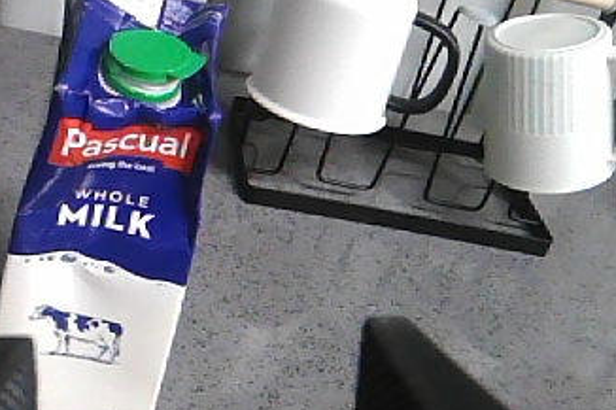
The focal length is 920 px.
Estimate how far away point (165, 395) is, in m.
0.460
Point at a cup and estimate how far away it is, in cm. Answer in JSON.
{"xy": [548, 89], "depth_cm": 57.8}
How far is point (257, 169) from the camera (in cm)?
65.9
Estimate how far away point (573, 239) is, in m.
0.692
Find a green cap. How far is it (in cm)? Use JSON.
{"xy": [144, 65], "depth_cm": 32.9}
